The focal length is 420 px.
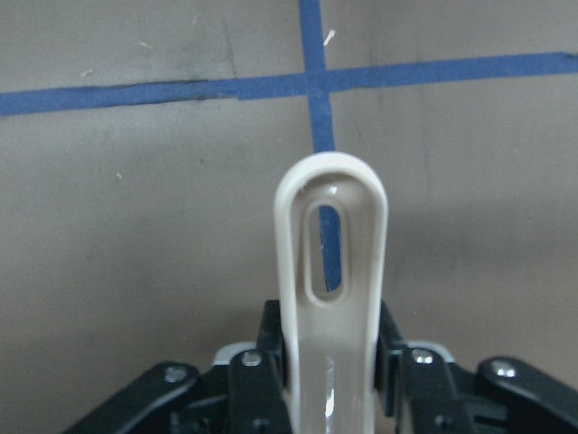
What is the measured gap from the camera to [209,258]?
204 mm

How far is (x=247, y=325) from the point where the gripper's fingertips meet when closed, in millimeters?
63

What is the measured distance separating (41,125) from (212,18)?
92mm

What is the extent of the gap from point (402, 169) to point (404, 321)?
77 mm

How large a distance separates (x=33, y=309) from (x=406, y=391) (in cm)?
18.4

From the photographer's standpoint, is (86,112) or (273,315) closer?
(273,315)

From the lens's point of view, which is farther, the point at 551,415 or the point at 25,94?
the point at 25,94

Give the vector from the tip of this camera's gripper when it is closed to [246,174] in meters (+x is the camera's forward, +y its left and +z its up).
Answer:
(0.042, 0.035, 0.058)

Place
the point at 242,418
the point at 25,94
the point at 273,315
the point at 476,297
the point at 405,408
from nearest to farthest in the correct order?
the point at 242,418 → the point at 405,408 → the point at 273,315 → the point at 25,94 → the point at 476,297

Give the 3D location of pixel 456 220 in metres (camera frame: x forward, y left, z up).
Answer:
(0.210, -0.080, -0.002)

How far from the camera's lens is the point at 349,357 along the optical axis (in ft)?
0.496

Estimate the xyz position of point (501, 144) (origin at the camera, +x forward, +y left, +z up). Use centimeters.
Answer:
(20.6, -10.1, 3.5)

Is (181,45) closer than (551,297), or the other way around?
(181,45)

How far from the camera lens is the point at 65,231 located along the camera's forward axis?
19.9 cm

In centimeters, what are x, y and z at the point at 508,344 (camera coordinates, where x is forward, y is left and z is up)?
(21.9, -11.1, -6.7)

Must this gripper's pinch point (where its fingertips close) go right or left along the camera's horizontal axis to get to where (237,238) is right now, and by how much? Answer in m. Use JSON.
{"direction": "left", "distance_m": 0.040}

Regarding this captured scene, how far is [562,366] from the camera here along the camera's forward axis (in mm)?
222

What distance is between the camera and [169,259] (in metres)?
0.203

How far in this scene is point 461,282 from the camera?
214 mm

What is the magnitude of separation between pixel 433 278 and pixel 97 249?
16.5cm

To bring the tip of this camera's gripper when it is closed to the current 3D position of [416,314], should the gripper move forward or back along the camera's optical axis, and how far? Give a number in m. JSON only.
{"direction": "forward", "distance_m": 0.055}

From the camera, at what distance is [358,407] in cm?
15.1

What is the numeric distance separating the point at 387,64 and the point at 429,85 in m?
0.022

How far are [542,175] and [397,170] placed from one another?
0.241 ft

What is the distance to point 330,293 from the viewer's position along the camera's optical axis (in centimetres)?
15.7

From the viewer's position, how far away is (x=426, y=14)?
0.646 ft

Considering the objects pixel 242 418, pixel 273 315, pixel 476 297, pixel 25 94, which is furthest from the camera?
pixel 476 297
